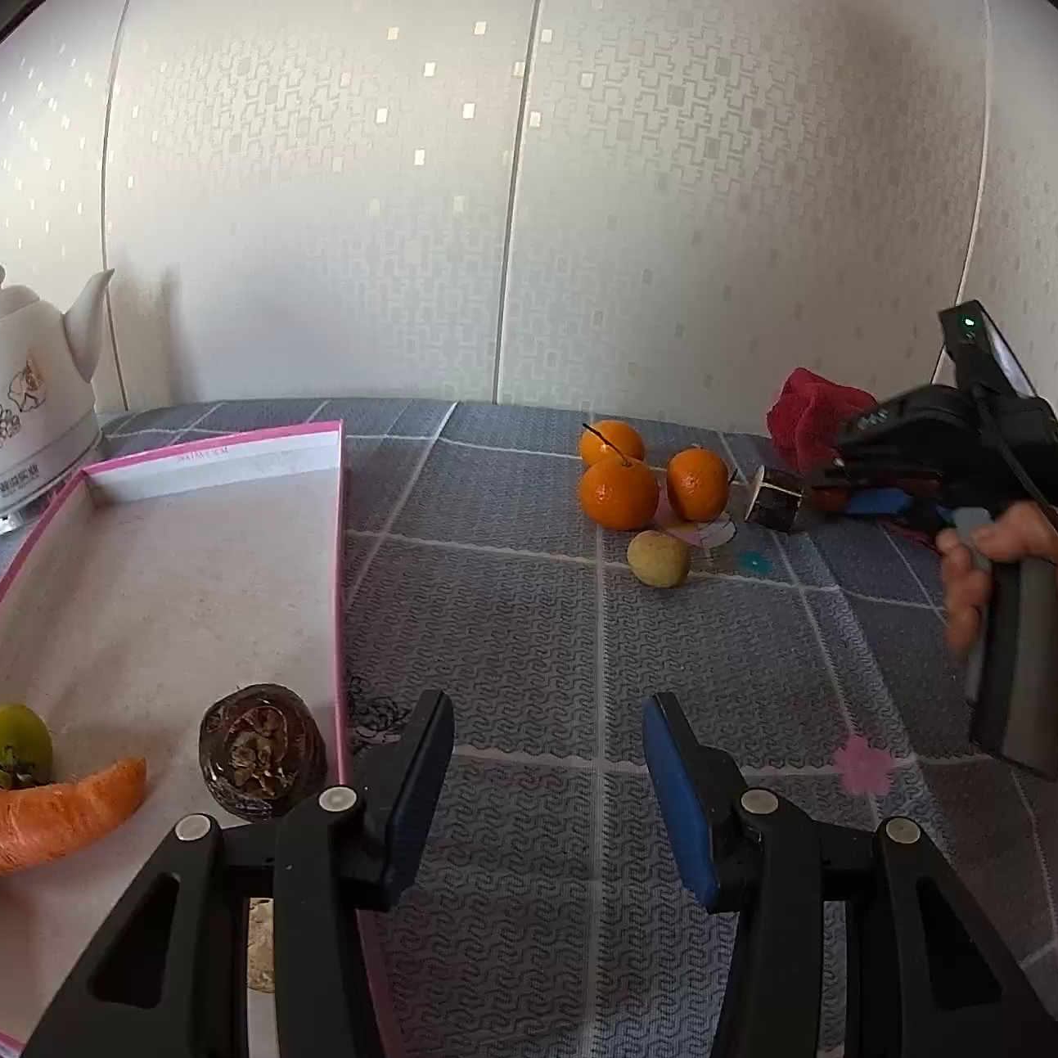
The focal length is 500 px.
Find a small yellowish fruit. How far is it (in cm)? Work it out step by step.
Position in the image: (658, 559)
Endpoints: (627, 559), (691, 559)
Span in pixels = 691 - 627 = 64 px
Actual span: about 2.9 cm
Distance = focal length * actual span / span in pixels = 500 * 2.9 / 64 = 22.7 cm
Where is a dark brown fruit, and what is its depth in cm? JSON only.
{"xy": [262, 750], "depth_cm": 11.8}
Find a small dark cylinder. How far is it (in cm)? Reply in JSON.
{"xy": [776, 497], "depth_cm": 25.8}
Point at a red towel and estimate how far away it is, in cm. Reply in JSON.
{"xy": [812, 409], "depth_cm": 28.5}
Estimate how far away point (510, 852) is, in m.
0.13
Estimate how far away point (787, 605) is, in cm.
22.7
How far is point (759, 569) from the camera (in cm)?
24.7
